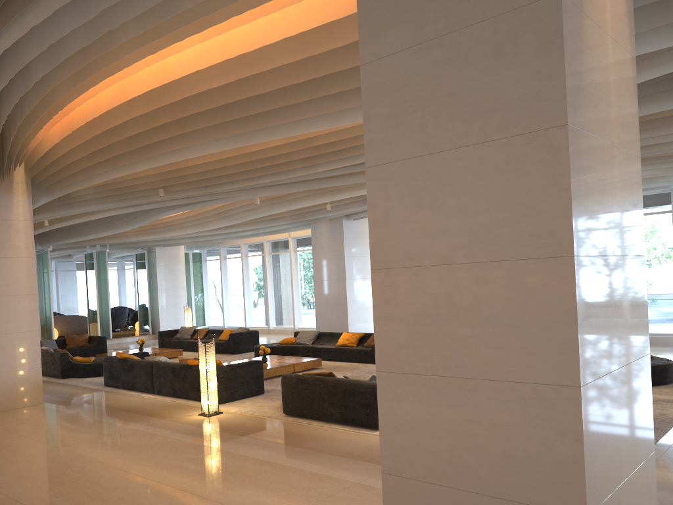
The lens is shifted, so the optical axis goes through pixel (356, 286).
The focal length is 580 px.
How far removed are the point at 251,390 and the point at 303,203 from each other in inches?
193

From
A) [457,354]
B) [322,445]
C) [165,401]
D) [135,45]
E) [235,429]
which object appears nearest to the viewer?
[457,354]

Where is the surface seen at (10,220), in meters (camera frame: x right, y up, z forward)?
(-5.74, 1.09, 9.66)

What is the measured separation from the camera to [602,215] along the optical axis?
122 inches

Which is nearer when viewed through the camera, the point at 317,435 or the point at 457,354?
the point at 457,354

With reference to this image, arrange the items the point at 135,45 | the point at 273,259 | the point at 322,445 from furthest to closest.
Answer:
the point at 273,259
the point at 322,445
the point at 135,45

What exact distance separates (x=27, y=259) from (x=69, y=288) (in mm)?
19077

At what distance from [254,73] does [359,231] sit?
11010mm

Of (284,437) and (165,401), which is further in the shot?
(165,401)

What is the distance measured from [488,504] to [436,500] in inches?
13.1

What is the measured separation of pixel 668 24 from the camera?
4528 mm

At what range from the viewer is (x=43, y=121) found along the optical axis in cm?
720

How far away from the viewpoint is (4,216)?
9.60m

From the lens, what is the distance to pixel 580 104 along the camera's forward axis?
9.52ft

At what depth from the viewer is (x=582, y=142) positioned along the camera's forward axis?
2.91 m

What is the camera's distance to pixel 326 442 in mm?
6626

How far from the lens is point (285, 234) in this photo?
21.1m

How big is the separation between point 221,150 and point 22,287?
4.99m

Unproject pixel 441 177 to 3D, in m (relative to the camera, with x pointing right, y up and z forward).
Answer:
(0.47, 0.60, 3.23)

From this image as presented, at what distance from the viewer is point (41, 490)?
547cm

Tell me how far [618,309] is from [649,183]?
1081 cm

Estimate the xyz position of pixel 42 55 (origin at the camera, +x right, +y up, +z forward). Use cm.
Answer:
(-262, 192, 487)

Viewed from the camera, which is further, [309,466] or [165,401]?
[165,401]
